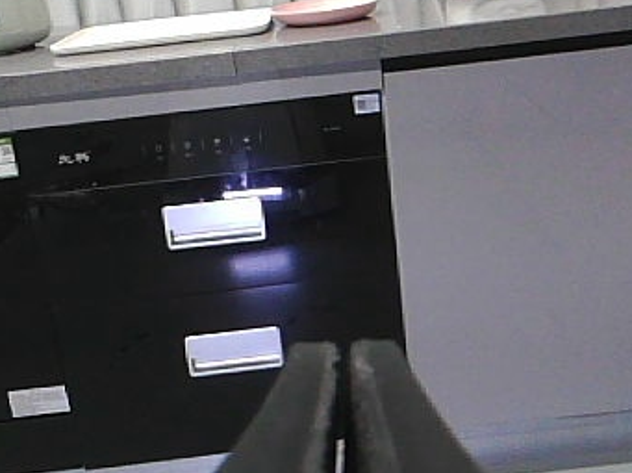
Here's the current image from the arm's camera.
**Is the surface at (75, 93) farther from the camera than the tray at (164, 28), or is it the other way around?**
The tray at (164, 28).

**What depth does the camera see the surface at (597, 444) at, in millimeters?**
Around 1695mm.

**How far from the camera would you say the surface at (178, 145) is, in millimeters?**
Around 1484mm.

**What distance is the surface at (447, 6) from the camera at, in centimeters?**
Around 161.4cm.

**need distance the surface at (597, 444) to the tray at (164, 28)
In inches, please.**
Around 43.7in.

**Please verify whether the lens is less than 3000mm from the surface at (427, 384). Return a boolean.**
True

